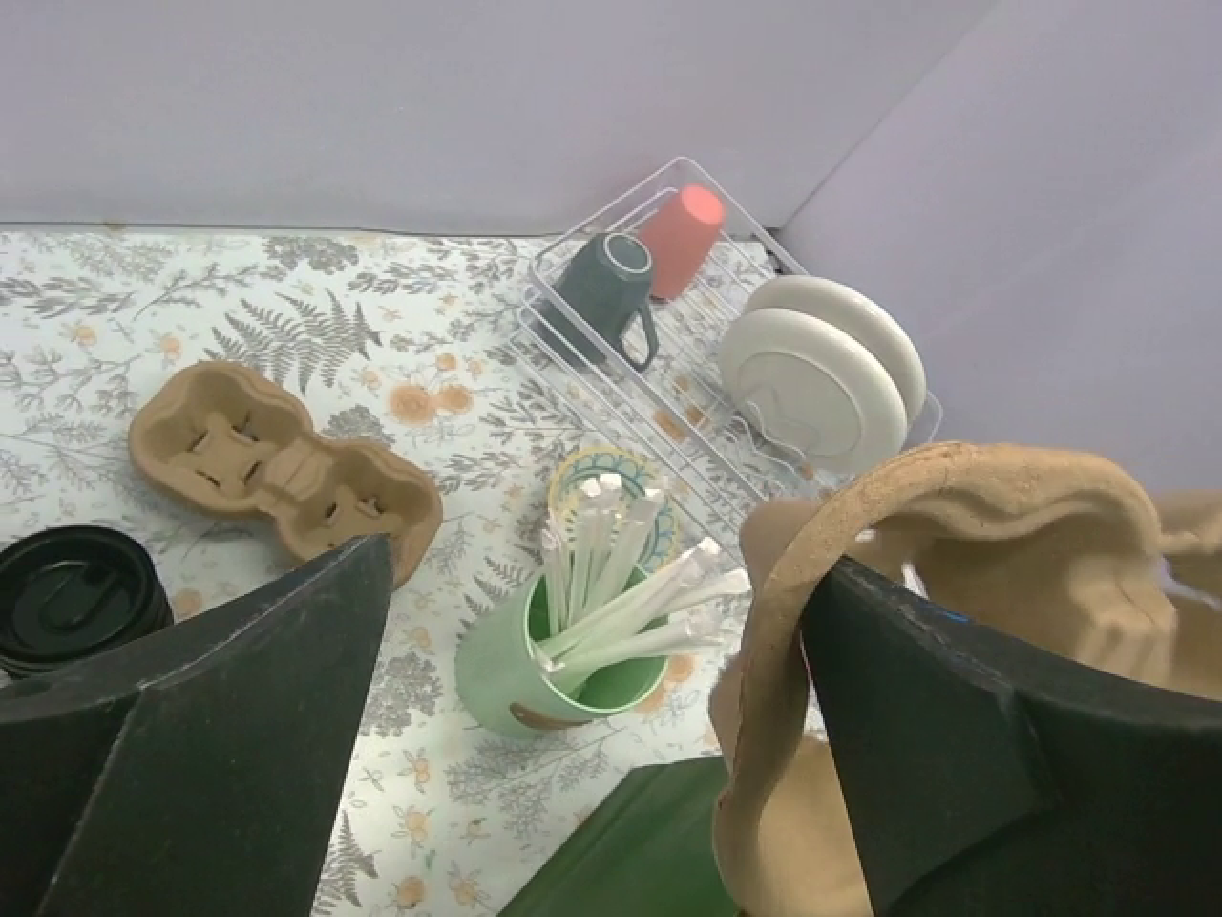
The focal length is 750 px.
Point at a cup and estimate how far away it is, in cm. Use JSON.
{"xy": [680, 234], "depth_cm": 76.3}
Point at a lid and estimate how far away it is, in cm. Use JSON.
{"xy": [83, 593], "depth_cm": 44.0}
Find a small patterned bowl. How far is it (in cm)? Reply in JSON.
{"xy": [638, 472], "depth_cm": 67.6}
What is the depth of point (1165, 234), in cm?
63.2
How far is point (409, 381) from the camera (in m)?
0.666
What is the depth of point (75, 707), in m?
0.065
